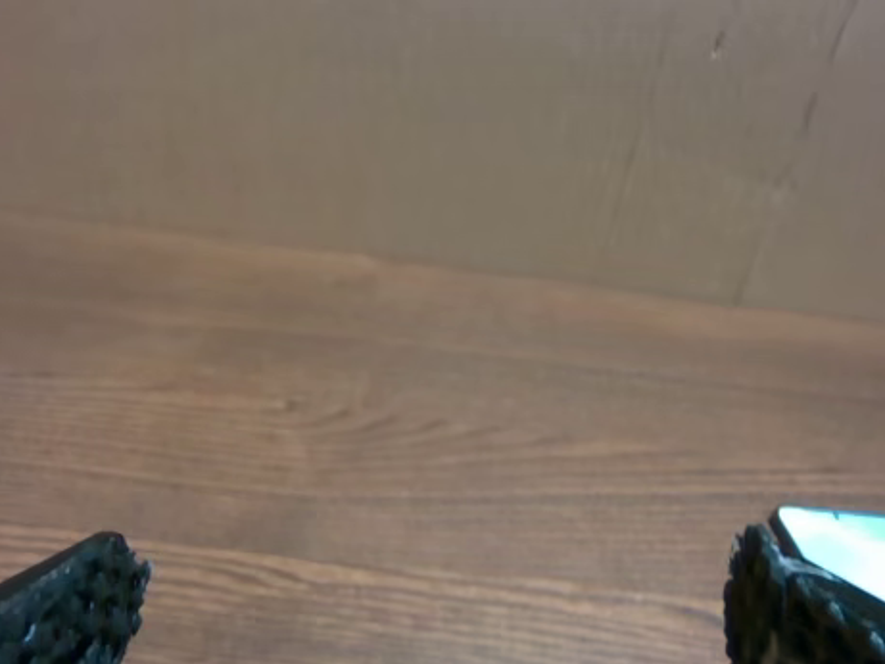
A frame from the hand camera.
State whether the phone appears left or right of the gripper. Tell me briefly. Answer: The phone? right.
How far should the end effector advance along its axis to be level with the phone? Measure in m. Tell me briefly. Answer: Around 0.186 metres forward.
